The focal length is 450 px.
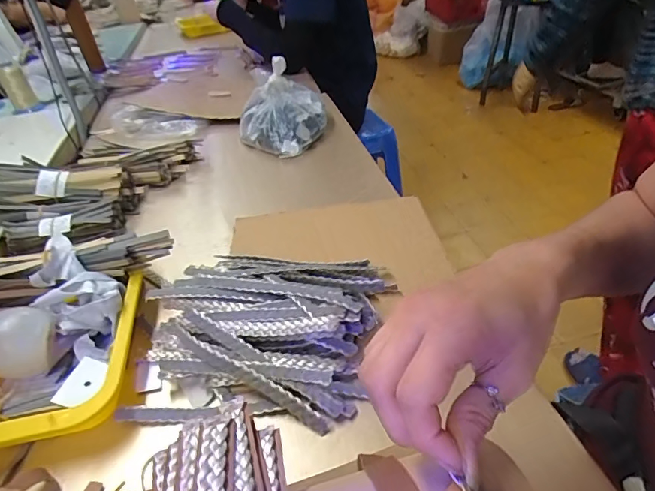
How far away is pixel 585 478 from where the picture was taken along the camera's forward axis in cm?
32.2

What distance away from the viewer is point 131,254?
49.1 cm

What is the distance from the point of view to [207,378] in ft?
1.316

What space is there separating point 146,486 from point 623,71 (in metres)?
2.641

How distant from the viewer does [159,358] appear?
440 millimetres

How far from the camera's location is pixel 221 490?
21.3cm

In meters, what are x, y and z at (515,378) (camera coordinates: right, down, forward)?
(0.091, 0.064, 0.216)

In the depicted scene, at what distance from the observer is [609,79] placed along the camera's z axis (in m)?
2.184

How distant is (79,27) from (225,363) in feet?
3.879

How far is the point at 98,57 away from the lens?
4.113ft

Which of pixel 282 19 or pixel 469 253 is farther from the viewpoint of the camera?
pixel 469 253

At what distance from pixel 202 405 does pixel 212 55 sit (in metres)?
1.253

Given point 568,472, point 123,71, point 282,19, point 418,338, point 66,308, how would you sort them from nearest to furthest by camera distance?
point 418,338 → point 568,472 → point 66,308 → point 282,19 → point 123,71

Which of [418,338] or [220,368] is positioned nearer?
[418,338]

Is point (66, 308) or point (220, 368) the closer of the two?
point (220, 368)

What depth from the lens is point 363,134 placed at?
4.685 ft

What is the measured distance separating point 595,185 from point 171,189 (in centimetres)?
182.9

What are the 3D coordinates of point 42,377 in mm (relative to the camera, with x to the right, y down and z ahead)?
(-276, 128, 434)

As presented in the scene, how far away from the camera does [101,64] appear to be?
1281mm

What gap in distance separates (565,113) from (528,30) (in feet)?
1.820

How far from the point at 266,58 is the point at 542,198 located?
1.289 metres

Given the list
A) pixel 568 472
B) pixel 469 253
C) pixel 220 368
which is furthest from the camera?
pixel 469 253

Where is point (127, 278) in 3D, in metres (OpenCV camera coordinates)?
(-0.219, 0.036, 0.490)
